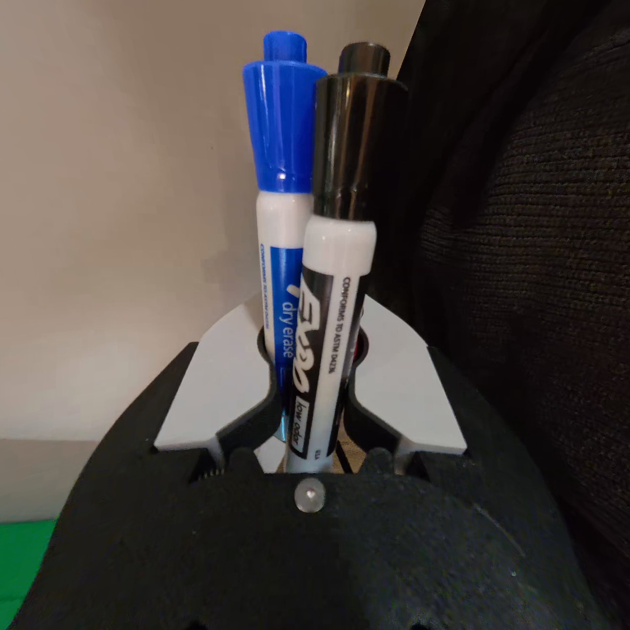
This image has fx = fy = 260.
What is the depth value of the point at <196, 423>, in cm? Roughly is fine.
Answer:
roughly 7 cm
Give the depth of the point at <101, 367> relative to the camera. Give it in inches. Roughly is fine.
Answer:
roughly 7 in
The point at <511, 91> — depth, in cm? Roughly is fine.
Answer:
roughly 18 cm
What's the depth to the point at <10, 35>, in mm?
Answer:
roughly 111 mm
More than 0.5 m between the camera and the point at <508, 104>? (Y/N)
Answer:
N
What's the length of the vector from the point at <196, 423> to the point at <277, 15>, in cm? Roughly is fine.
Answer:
roughly 19 cm
